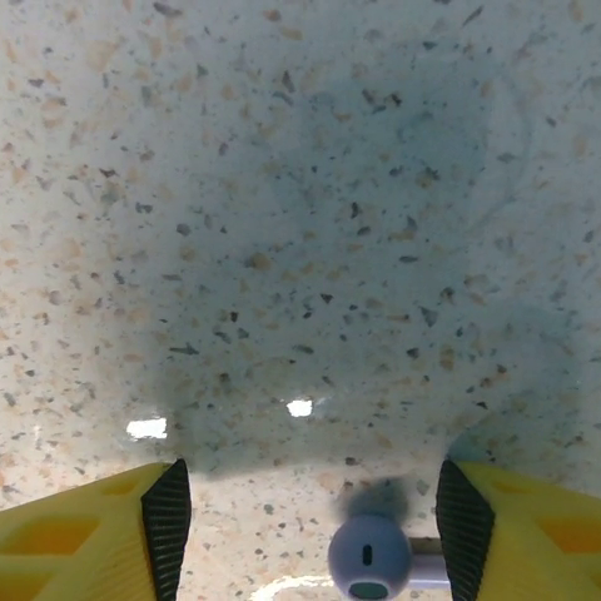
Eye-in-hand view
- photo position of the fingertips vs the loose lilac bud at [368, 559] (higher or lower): higher
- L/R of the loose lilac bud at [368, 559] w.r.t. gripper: right
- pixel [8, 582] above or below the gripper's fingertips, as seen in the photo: below
